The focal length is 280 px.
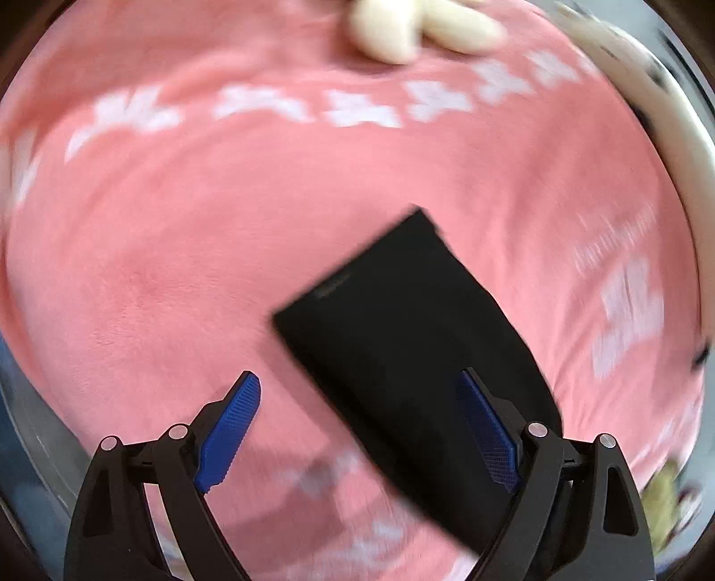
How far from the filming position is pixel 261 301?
0.146 m

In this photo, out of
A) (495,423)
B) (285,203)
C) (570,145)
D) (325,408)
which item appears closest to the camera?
(495,423)

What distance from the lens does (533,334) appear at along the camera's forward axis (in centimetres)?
36.7

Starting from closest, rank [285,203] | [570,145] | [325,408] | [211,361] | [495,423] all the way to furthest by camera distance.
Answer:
[495,423] < [211,361] < [325,408] < [285,203] < [570,145]

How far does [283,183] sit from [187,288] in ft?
0.360

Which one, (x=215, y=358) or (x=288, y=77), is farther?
(x=288, y=77)

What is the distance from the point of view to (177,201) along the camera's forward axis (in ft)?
0.448

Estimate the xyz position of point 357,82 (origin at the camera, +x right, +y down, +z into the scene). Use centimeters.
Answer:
(-0.2, -33.4, 32.9)

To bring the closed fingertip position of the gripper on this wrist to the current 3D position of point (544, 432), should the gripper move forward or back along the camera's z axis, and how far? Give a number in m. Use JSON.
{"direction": "back", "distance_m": 0.066}

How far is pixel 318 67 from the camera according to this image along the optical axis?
0.976ft

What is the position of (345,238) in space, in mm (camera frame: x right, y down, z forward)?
(-10, -45, 200)

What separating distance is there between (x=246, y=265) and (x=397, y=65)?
1.456ft

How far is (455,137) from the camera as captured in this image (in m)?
0.352

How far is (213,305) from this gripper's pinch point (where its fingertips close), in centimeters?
8.2

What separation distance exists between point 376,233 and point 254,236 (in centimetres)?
10.2

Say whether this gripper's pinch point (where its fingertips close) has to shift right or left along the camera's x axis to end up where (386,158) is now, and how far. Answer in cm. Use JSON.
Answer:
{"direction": "right", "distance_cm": 3.3}

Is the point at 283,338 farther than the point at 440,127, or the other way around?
the point at 440,127

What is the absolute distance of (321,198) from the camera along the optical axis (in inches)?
8.05

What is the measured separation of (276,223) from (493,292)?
0.881 ft

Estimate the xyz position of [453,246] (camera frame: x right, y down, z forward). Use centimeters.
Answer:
(10.5, -6.0, 29.2)

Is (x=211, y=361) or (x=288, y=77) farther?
(x=288, y=77)

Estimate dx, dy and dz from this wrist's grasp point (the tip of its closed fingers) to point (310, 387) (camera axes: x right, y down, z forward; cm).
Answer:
(-2.6, 1.3, 1.3)

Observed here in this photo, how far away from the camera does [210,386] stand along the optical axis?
11.5 centimetres

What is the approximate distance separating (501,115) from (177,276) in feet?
1.648

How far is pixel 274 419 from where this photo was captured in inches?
4.96

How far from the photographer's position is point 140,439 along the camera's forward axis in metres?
0.086
